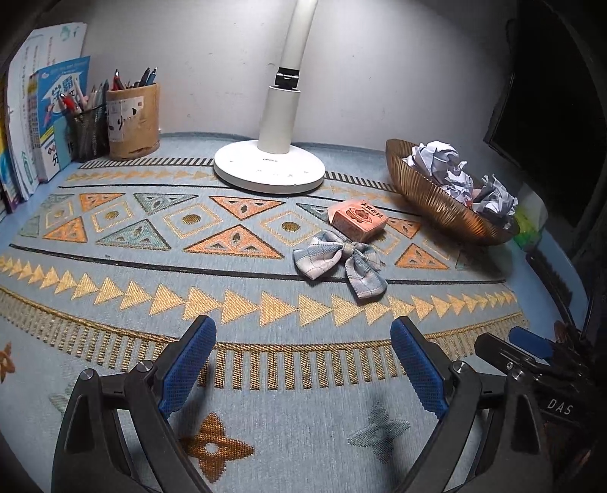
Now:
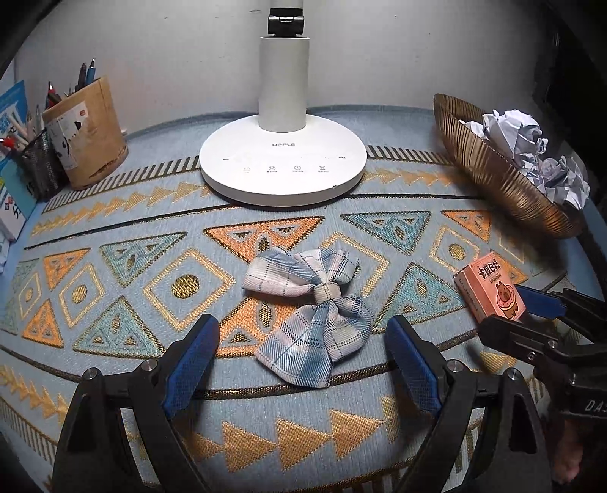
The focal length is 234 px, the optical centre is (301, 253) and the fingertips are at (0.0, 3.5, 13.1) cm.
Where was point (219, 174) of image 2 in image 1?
[226, 168]
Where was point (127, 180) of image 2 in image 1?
[158, 162]
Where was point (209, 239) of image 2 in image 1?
[212, 200]
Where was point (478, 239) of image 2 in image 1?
[401, 235]
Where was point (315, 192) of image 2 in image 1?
[282, 186]
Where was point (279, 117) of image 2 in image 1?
[271, 143]
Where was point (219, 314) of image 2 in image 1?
[208, 234]
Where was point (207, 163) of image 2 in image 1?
[219, 161]
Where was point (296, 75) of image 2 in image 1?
[287, 116]
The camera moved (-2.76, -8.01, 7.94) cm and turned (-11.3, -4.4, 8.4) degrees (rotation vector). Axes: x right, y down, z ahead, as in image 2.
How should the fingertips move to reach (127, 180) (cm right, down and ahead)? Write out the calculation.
Same point in image 1: (158, 162)
Lens distortion: noticeable, but triangulation still works here
With the camera's turn undone = (158, 162) rotated by (11.3, 4.4, -8.4) degrees = (155, 133)
Disparity in y = 133 - 180 = -47 px
Pixels from centre = 133 - 253 = -120 px
Depth = (focal length × move down - pixels from centre × move ahead) / disparity = (234 × (-8.01) - (-120) × 7.94) / (-47) = (-1874.34 - (-952.8)) / (-47) = -921.54 / (-47) = 19.6 cm
Right of the camera ≈ -19.2 cm
Down from the camera ≈ -8.0 cm
Offset = (right, down, depth) - fingertips = (-19.2, -8.0, 19.6) - (0.0, 3.5, 13.1) = (-19.2, -11.5, 6.5) cm
If I closed now, would that point be between the fingertips? no
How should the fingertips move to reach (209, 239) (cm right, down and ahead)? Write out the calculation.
Same point in image 1: (212, 200)
Lens distortion: small
With the camera's turn undone = (212, 200) rotated by (11.3, 4.4, -8.4) degrees = (217, 164)
Disparity in y = 164 - 239 = -75 px
Pixels from centre = 164 - 253 = -89 px
Depth = (focal length × move down - pixels from centre × move ahead) / disparity = (234 × (-8.01) - (-89) × 7.94) / (-75) = (-1874.34 - (-706.66)) / (-75) = -1167.68 / (-75) = 15.6 cm
Right of the camera ≈ -6.4 cm
Down from the camera ≈ -1.0 cm
Offset = (right, down, depth) - fingertips = (-6.4, -1.0, 15.6) - (0.0, 3.5, 13.1) = (-6.4, -4.5, 2.5) cm
If I closed now, would that point be between the fingertips? no
